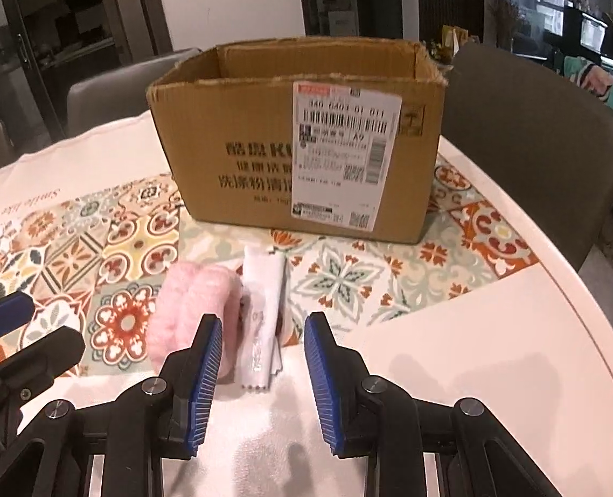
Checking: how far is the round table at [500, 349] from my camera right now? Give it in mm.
215 millimeters
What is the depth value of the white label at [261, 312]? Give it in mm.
239 millimeters
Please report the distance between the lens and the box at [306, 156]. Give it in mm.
246 millimeters
